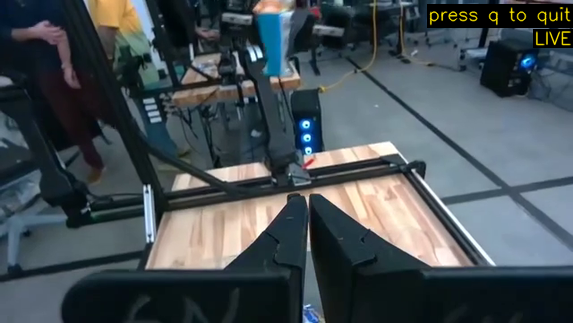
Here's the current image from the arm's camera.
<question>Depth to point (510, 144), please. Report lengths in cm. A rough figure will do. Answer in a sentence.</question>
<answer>Point (510, 144) sits about 238 cm away.</answer>
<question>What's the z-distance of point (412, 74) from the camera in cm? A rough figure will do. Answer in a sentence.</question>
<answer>Its depth is about 399 cm.</answer>
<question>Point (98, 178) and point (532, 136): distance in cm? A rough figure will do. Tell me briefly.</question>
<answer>Roughly 385 cm.</answer>
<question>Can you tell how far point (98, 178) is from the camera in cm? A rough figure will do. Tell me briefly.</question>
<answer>Looks like 269 cm.</answer>
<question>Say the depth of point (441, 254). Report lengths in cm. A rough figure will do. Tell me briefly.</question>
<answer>63 cm from the camera.</answer>
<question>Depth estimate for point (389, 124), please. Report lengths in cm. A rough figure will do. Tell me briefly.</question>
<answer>Around 289 cm.</answer>
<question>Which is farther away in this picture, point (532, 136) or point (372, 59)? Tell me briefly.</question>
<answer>Point (372, 59).</answer>
